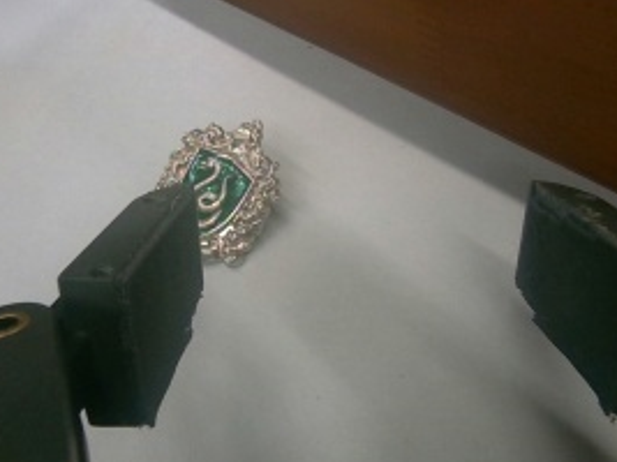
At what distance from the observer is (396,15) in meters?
0.122

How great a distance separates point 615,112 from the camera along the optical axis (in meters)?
0.098

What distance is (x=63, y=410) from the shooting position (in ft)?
0.176

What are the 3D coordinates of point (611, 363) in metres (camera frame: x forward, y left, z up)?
(0.074, -0.045, -0.020)

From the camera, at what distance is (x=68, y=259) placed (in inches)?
5.69

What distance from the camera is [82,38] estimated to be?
19.1 centimetres

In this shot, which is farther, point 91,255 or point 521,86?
point 521,86

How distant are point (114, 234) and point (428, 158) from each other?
8.4 centimetres

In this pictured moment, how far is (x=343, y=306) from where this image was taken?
11.9 cm

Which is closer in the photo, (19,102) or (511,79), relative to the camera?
(511,79)

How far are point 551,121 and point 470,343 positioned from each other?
0.177 ft

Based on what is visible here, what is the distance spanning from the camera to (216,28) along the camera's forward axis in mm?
176

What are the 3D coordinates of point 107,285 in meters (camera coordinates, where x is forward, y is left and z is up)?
(0.067, 0.026, -0.007)

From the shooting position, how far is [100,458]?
116 millimetres

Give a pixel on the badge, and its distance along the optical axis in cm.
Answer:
[222, 185], 12.9 cm

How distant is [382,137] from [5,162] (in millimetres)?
125

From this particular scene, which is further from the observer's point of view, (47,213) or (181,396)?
(47,213)

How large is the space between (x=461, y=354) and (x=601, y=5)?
0.236 ft
